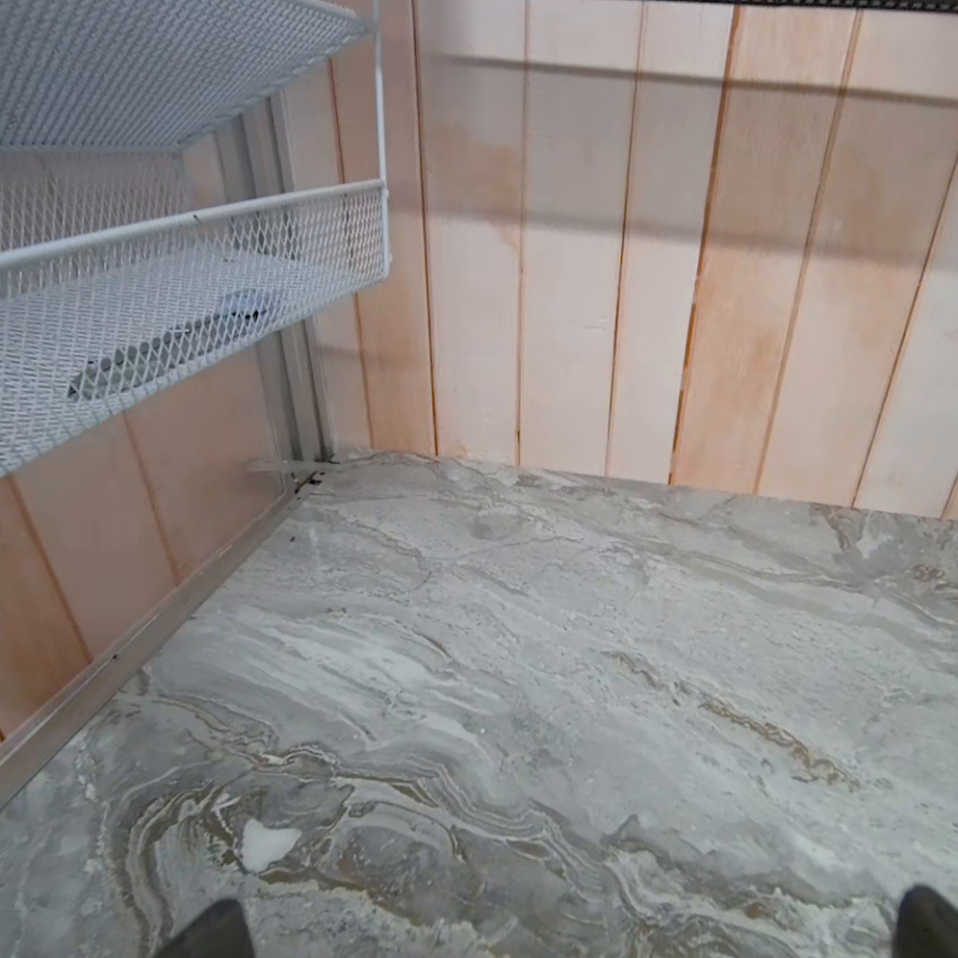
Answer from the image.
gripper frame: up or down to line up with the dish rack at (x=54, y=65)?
Up
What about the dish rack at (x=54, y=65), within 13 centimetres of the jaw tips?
No
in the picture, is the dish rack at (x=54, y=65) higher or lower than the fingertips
Higher
